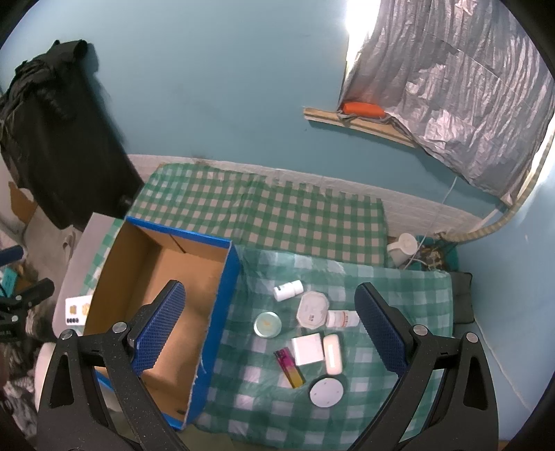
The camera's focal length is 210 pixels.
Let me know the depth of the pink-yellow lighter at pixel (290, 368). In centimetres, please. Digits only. 30.2
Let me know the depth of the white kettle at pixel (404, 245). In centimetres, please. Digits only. 89.3
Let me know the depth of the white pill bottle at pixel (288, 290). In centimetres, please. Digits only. 36.0
